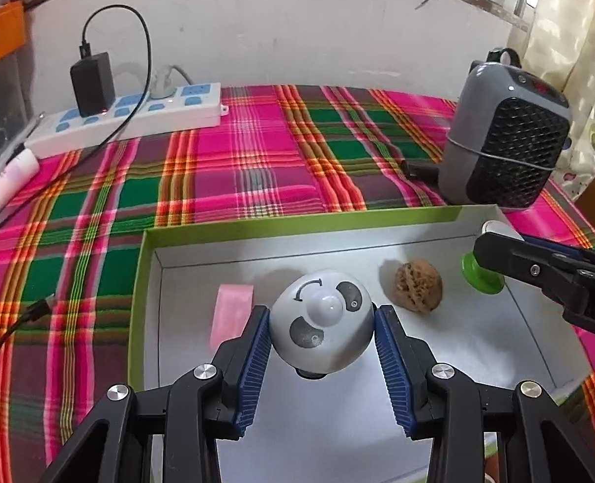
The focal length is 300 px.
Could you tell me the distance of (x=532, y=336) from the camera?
0.16 meters

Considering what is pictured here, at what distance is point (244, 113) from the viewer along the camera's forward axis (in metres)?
0.32

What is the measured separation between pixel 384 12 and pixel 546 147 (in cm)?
36.0

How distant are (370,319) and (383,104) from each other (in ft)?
1.17

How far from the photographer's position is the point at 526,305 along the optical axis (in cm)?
16.4

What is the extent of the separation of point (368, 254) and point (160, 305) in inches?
5.25

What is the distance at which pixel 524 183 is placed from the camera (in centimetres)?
20.2

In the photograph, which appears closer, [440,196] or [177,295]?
[177,295]

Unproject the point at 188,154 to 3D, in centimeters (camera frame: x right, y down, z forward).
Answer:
(-10.1, -7.9, 25.8)

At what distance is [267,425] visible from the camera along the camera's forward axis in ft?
0.40

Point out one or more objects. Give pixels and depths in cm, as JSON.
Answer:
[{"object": "green-rimmed white tray", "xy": [146, 247], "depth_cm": 14.7}, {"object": "walnut", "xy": [419, 286], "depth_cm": 15.3}, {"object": "white panda-faced ball toy", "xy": [322, 320], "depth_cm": 10.8}, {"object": "pink clip", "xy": [232, 313], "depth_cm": 13.6}]

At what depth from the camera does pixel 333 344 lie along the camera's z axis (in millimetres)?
107

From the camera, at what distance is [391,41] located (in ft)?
1.35

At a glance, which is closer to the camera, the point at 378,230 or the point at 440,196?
the point at 378,230

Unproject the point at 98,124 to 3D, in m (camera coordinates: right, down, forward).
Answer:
(-0.215, -0.121, 0.253)

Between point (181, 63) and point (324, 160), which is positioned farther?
point (181, 63)

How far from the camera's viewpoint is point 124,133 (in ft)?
0.88

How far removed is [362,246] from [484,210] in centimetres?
9.9
